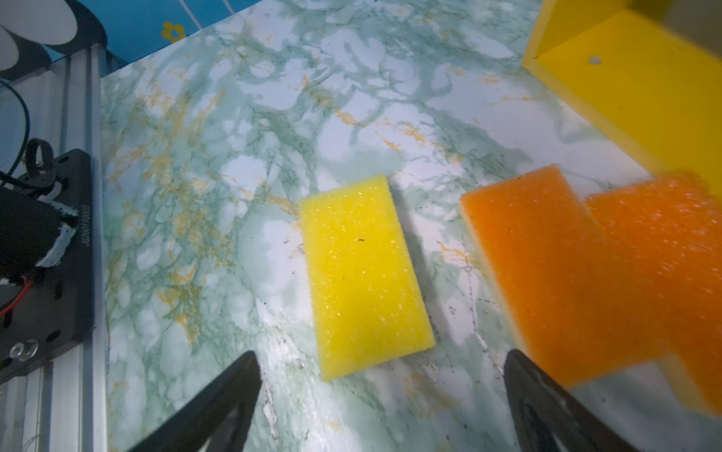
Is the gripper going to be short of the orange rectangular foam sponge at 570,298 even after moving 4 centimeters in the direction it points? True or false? True
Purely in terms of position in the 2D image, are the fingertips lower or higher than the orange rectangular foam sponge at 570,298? Lower
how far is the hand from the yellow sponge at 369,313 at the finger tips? 6.5 centimeters
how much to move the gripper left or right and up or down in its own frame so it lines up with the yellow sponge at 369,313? Left: 0.2 centimeters and down: 3.2 centimeters
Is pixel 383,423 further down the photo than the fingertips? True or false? True
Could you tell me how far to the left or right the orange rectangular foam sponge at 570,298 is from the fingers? Right: 11.5 centimeters
